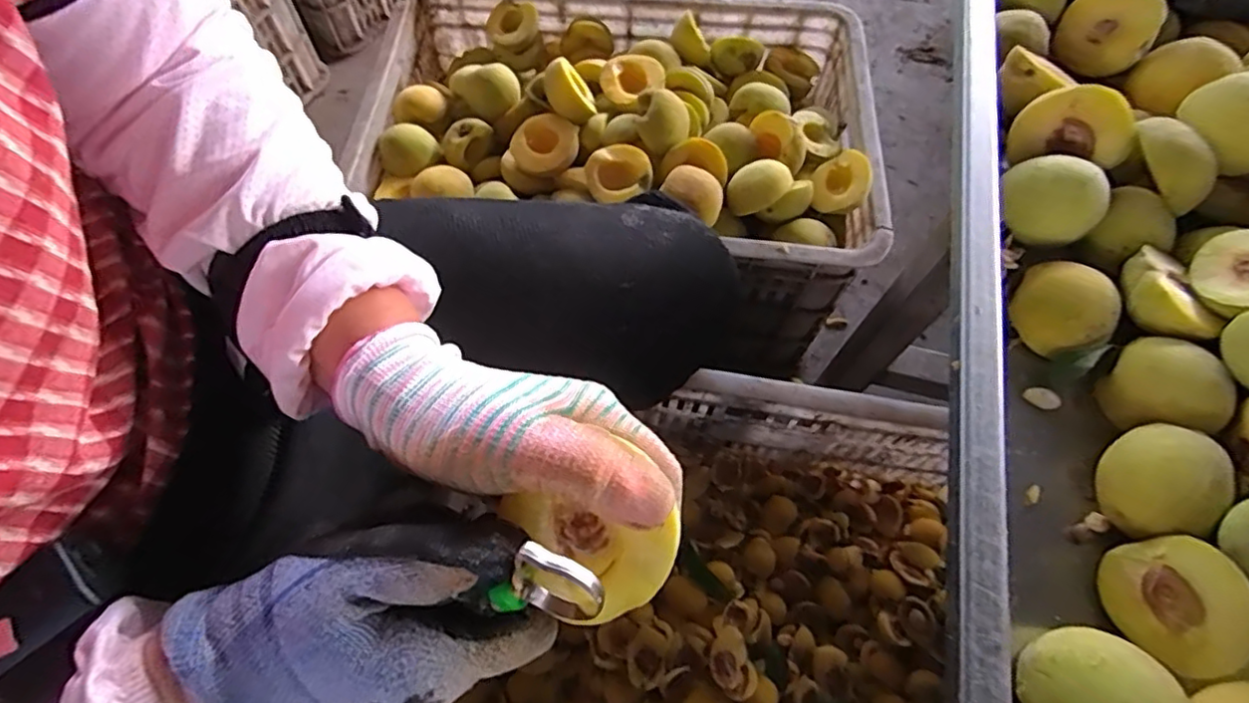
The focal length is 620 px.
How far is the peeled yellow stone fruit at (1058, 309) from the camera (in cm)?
39.1
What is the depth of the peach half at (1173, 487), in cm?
33.1
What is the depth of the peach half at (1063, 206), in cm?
40.2
